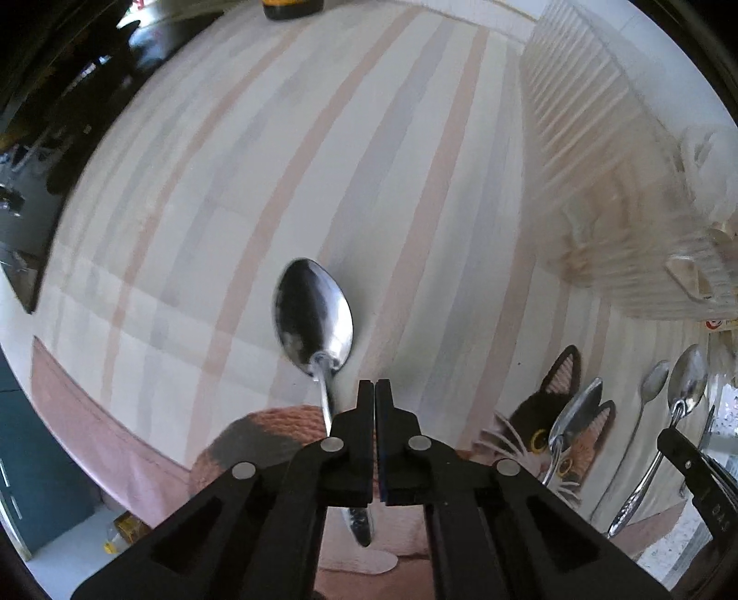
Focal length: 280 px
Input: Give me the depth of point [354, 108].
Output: It's roughly 14.3 centimetres from the lens.
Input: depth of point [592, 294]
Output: 14.9 centimetres.
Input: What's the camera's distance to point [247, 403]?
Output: Around 12.6 centimetres.
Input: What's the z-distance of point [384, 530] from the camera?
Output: Point [384, 530] sits about 12.5 centimetres away.
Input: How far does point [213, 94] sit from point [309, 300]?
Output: Roughly 17.9 centimetres.
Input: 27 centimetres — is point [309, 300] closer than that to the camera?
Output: Yes.
